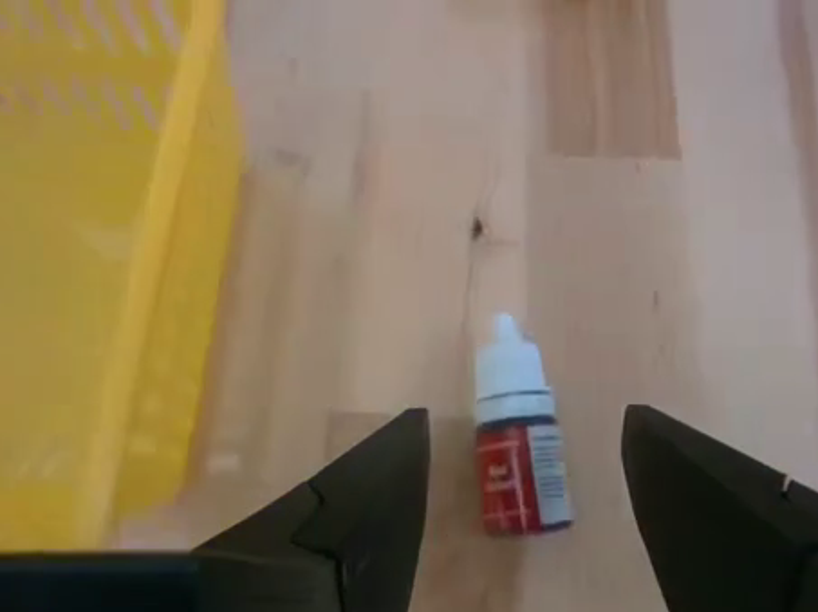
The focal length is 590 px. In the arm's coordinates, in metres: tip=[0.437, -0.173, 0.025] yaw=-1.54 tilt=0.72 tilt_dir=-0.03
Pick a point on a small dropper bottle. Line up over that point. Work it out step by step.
Small dropper bottle: at (519, 443)
Where the gripper would land: (527, 444)
Error right in the picture ~ -0.001 m
Error up in the picture ~ 0.001 m
Picture right, in the arm's axes = (cos(yaw), sin(yaw)) = (cos(-1.54), sin(-1.54)) = (0.031, -1.000)
Picture up, in the arm's axes = (-sin(yaw), cos(yaw)) = (1.000, 0.031)
Move = error right * picture right + error up * picture up = -0.001 * (0.031, -1.000) + 0.001 * (1.000, 0.031) = (0.001, 0.001) m
Goal = tip + move = (0.437, -0.173) + (0.001, 0.001) = (0.438, -0.172) m
Length of the move = sqrt(0.001**2 + 0.001**2) = 0.001 m
Lined up before the move (within 0.02 m)? 0.001 < 0.02, so yes
